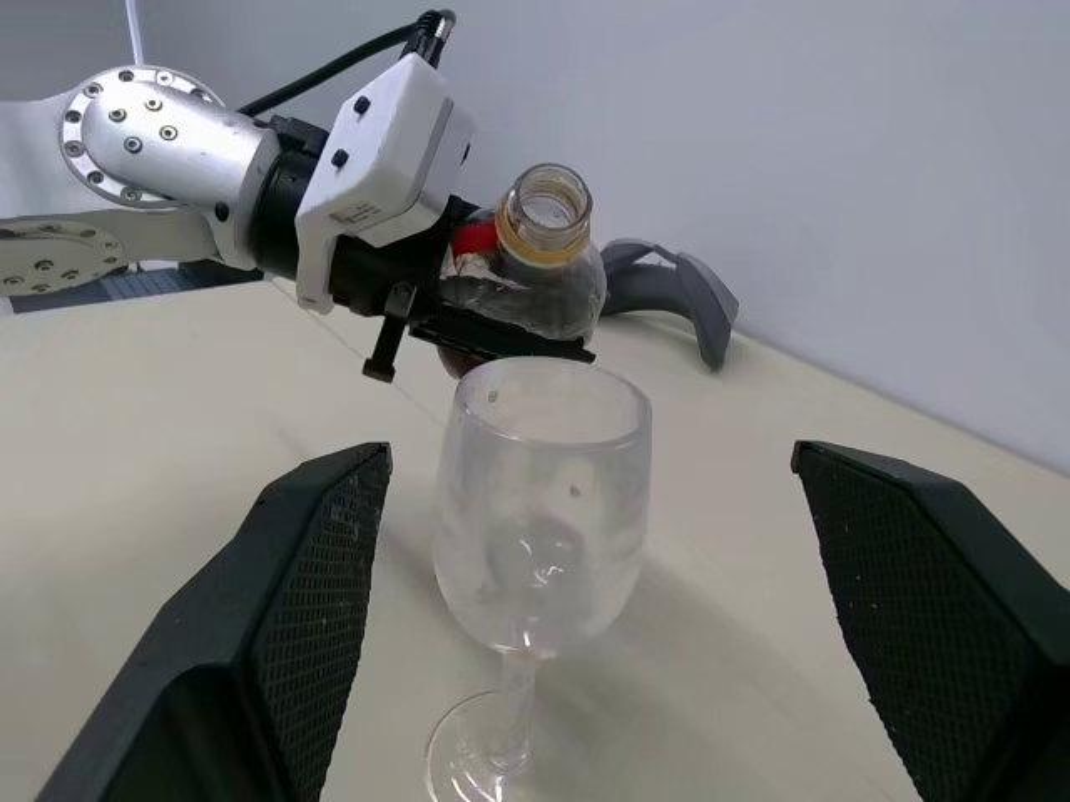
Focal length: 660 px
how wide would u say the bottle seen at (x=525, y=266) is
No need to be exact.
About 54 mm
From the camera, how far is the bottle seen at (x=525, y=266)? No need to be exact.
About 234 mm
